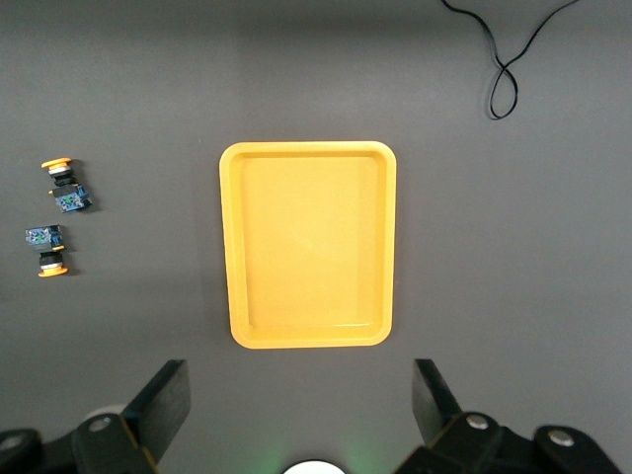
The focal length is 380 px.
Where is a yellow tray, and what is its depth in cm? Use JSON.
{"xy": [308, 206], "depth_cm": 61.4}
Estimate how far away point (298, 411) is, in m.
0.698
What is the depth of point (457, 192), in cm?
61.8
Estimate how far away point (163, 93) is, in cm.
57.3
